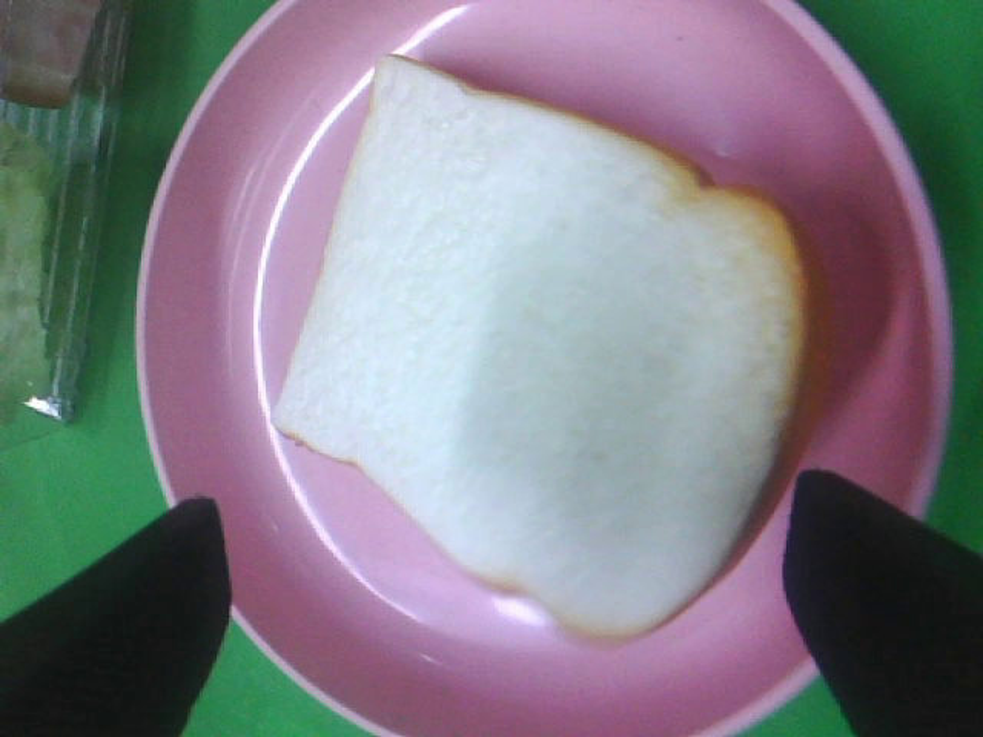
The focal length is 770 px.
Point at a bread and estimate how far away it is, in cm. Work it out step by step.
Pixel: (555, 330)
Opposite edges: (317, 287), (780, 441)
Span in pixels = √((780 − 317)² + (441 − 287)²) = 488 px
True span ≈ 12.1 cm
Depth = focal length × true span / span in pixels = 770 × 12.1 / 488 = 19.1 cm
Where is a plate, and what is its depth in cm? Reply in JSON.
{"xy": [739, 85], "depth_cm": 17.2}
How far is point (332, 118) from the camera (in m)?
0.219
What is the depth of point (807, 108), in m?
0.162
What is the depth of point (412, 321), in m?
0.193
